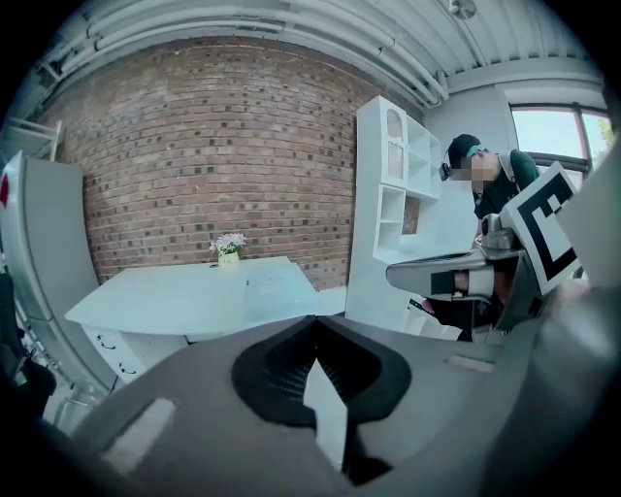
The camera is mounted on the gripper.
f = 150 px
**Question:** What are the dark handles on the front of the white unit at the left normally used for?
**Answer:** They are normally used for pulling the drawers open.

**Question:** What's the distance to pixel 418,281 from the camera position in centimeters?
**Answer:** approximately 12.0 centimeters

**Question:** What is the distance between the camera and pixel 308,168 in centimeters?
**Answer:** approximately 95.4 centimeters

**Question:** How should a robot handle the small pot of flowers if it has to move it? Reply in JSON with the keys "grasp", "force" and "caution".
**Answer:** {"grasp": "hold the pot by its sides, not the flowers", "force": "gentle but steady", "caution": "keep it upright and avoid crushing the petals"}

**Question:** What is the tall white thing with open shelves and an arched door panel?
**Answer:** It is a white cabinet with shelves, standing by the brick wall.

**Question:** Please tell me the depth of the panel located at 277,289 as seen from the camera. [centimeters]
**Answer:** approximately 49.6 centimeters

